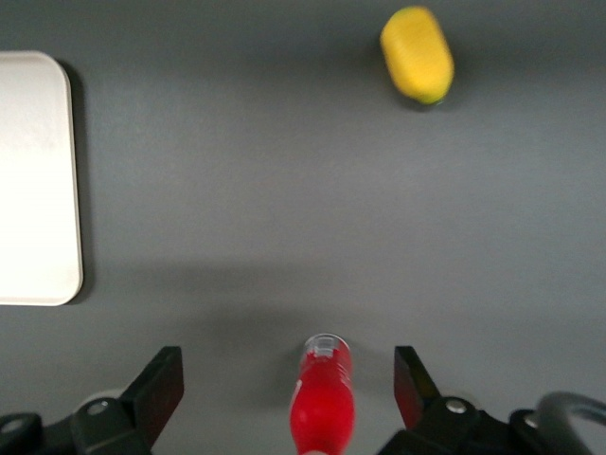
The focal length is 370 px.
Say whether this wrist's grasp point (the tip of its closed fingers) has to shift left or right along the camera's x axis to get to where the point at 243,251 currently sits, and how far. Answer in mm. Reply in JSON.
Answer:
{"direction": "left", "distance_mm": 58}

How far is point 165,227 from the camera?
1.285 feet

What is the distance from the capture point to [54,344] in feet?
1.356

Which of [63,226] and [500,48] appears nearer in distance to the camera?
[500,48]

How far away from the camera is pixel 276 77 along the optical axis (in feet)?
1.211

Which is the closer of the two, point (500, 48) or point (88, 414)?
point (88, 414)

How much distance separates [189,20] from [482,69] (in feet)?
0.977

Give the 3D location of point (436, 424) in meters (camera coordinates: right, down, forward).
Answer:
(0.031, 0.048, 0.088)

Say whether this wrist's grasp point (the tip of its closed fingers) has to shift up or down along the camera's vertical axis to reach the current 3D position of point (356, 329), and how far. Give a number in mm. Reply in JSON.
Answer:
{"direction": "down", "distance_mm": 55}

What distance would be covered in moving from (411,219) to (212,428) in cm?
32.1

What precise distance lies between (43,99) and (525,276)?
53.9 centimetres

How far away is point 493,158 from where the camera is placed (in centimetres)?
36.4

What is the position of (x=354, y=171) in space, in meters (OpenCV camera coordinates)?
(0.048, -0.058, 0.373)

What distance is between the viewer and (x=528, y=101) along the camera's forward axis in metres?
0.356

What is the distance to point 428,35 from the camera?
311mm

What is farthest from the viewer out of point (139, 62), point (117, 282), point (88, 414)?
point (117, 282)

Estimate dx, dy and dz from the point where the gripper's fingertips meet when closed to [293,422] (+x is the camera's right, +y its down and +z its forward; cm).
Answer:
(-0.1, 8.7, 10.7)

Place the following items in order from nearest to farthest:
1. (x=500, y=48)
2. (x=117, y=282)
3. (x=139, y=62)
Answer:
(x=500, y=48) → (x=139, y=62) → (x=117, y=282)

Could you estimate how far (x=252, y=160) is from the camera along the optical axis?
0.379 meters

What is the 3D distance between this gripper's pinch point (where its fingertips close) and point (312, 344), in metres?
0.230

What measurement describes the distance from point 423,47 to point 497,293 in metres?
0.252

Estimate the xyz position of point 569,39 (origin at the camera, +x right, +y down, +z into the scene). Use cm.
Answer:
(25.3, -18.2, 34.8)

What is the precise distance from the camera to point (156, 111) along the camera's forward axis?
38.0 cm

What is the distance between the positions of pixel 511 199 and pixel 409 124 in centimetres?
12.8

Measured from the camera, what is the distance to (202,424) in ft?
1.348

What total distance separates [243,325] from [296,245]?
0.106m

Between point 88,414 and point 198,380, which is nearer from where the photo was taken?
point 88,414
